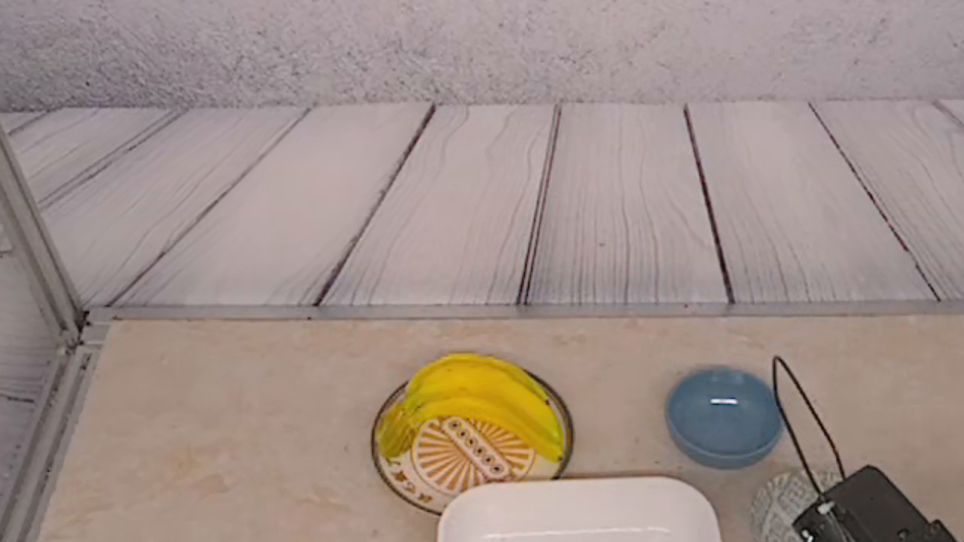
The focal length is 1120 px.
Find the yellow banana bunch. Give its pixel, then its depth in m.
(458, 384), 1.093 m
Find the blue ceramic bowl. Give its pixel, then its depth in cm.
(723, 420), 111.3 cm
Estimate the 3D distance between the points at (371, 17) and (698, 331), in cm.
47.2
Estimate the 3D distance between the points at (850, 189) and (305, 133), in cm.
55.2
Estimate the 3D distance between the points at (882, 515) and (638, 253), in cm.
61.2
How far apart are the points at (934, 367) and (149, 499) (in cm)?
81.0
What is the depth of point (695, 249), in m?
1.209
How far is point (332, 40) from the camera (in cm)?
102.9
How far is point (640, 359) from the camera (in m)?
1.194
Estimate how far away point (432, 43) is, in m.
1.031
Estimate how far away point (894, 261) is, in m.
1.229
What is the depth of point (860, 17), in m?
1.012
